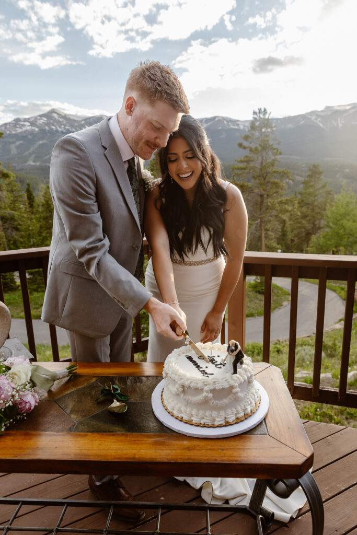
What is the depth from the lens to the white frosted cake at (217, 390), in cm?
118.6
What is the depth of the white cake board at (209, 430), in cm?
118.1
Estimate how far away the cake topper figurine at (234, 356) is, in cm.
118.7
